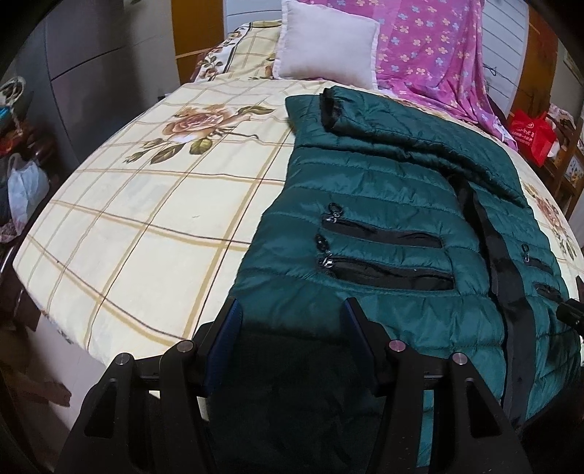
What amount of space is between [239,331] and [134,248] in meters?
0.166

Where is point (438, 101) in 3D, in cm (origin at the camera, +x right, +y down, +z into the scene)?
(69.0, -67.3, 72.5)

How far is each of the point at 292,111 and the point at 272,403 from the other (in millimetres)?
379

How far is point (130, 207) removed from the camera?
0.236 metres

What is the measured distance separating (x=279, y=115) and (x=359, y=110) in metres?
0.196

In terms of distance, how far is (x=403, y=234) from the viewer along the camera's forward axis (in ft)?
0.573

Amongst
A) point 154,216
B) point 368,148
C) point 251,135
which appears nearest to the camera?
point 154,216

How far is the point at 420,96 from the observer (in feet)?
2.463

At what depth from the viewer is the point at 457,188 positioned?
23.2 centimetres

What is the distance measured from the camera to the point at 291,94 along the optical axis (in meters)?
0.485

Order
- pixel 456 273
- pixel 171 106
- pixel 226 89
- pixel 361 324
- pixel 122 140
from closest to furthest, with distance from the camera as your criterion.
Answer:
pixel 361 324, pixel 456 273, pixel 122 140, pixel 171 106, pixel 226 89

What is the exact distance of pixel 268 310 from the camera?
12.8 cm

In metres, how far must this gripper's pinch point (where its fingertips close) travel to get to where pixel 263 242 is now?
0.047

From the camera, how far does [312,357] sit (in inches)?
4.52

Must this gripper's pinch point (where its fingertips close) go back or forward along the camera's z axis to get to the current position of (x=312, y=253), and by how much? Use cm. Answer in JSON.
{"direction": "forward", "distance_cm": 2.5}

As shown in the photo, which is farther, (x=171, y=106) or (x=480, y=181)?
(x=171, y=106)

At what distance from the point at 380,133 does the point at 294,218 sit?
172 mm

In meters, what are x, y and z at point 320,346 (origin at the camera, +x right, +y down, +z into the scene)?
(0.016, 0.059, 0.119)

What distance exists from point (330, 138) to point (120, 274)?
29.0 centimetres

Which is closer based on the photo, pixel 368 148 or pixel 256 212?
pixel 256 212

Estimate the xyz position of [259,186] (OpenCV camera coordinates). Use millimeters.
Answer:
(-38, -67, 255)

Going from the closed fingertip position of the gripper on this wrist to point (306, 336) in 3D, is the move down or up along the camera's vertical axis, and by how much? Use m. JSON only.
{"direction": "down", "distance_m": 0.018}

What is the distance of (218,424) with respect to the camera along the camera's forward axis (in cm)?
8.9

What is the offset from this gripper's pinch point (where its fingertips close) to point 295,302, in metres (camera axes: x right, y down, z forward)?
(0.002, 0.000, 0.001)

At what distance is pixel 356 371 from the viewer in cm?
10.9

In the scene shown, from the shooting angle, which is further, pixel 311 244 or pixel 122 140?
pixel 122 140

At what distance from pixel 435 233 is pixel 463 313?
8.0 cm
